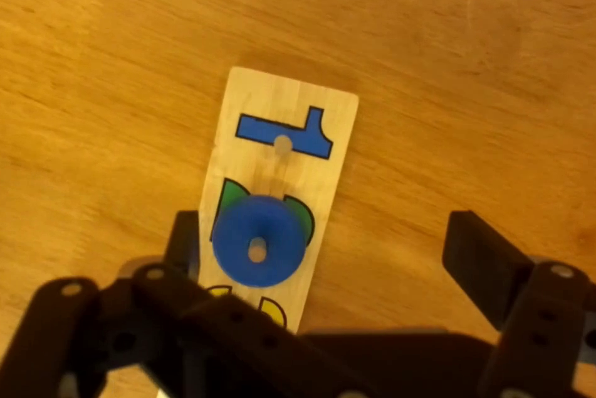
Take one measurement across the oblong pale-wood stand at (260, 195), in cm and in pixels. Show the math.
Actual size ≈ 5.6 cm
Edges: (204, 182), (329, 213)
Apparent size = sqrt((329 - 204)^2 + (213 - 182)^2) = 129 px
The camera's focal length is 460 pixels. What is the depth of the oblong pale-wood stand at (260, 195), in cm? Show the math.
Distance from the camera = focal length * actual size / apparent size = 460 * 5.6 / 129 = 20.0 cm
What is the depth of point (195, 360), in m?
0.094
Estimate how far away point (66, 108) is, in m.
0.204
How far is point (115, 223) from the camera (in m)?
0.212
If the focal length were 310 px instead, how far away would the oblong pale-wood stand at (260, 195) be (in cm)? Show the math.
Distance from the camera = focal length * actual size / apparent size = 310 * 5.6 / 129 = 13.5 cm
